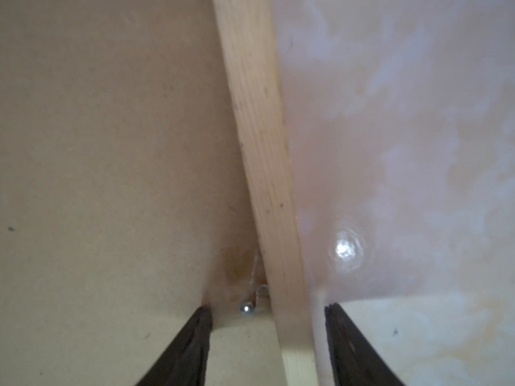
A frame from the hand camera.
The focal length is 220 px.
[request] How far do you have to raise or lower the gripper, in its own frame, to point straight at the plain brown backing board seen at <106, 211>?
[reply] Up 42 mm
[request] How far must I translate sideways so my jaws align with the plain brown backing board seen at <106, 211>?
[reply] Left 64 mm
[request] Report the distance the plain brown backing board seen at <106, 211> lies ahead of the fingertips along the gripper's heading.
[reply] Around 15 mm
